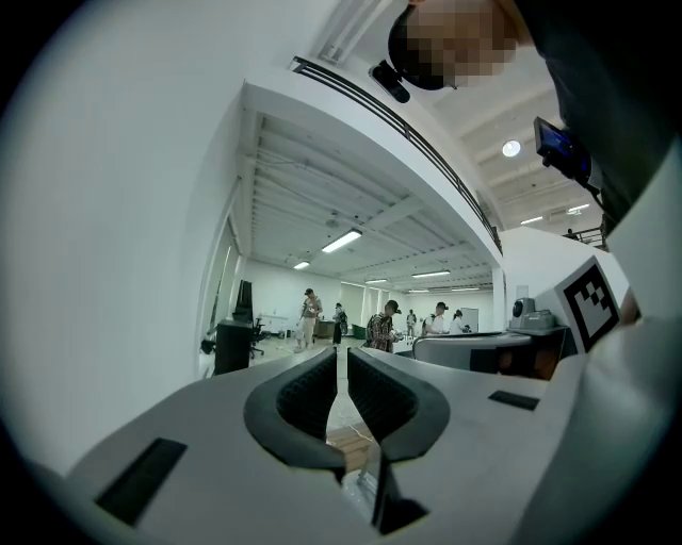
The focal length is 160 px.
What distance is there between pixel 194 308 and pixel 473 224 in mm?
3598

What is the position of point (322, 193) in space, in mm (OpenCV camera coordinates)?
(-242, -1067, 2043)

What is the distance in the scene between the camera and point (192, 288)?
3.381ft

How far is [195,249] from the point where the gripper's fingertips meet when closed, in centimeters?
142.3

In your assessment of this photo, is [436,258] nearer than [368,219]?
No

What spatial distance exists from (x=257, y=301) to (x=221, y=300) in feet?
5.049

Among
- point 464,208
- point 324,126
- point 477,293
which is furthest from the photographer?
point 477,293

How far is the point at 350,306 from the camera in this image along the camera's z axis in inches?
206.19

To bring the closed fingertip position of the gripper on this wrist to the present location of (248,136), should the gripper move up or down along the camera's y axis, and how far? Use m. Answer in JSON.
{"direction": "up", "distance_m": 1.218}

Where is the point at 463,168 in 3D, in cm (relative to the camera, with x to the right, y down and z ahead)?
(321.4, -270.2, 316.0)

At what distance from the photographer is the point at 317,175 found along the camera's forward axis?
171.1 cm

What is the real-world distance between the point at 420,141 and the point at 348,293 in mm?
4446

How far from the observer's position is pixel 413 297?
579.9cm

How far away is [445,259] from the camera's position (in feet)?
12.178

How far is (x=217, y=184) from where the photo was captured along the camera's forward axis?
1.029 m

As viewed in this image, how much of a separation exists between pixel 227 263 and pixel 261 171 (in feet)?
7.457

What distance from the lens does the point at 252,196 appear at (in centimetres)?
215.2

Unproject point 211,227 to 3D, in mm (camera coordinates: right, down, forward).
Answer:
(-1176, -407, 1211)

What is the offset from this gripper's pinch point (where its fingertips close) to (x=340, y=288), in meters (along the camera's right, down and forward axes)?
(0.001, 0.526, 5.160)

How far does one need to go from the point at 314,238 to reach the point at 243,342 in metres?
2.608

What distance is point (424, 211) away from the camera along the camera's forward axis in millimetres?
2106

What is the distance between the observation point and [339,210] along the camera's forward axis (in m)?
2.399

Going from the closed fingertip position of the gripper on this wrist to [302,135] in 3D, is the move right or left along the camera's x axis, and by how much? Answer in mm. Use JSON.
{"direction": "left", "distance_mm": 365}

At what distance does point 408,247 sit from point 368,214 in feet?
4.778

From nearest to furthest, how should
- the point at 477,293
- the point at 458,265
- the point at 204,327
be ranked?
the point at 204,327 < the point at 458,265 < the point at 477,293

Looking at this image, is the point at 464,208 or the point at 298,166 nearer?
the point at 298,166
